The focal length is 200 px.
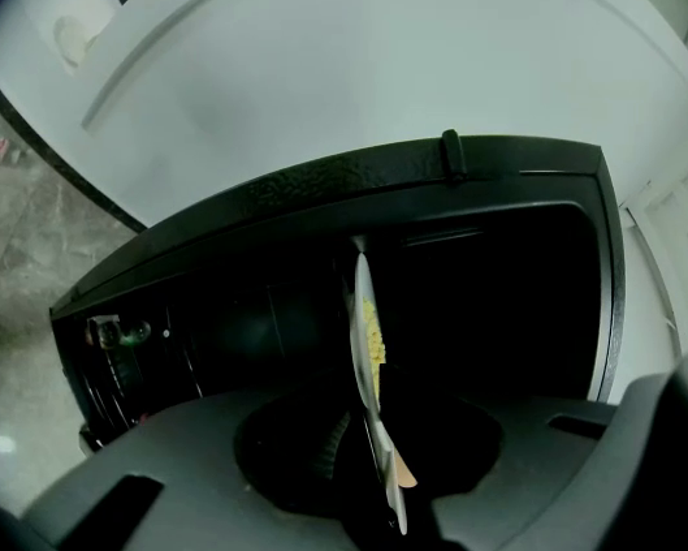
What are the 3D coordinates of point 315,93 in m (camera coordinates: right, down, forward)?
(-0.068, -0.371, 0.313)

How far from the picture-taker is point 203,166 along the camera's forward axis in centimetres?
42.9

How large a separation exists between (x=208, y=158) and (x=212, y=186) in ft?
0.27

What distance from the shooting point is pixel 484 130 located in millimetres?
365

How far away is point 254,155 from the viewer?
427 millimetres

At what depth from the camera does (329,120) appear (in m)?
0.37

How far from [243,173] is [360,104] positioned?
33.8 centimetres

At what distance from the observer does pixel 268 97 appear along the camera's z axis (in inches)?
12.40

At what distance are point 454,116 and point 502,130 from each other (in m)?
0.17

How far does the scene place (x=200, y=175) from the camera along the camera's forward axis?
1.466 ft

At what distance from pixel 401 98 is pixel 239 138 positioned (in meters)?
0.38

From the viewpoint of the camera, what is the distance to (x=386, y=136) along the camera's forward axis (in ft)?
1.34

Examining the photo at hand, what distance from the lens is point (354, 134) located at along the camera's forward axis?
1.330 feet

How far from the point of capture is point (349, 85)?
300mm

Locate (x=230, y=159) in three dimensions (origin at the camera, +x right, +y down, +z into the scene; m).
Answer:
(-0.294, -0.290, 0.425)

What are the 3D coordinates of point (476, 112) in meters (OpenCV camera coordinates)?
(0.313, -0.398, 0.326)

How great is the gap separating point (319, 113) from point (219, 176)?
0.31 m
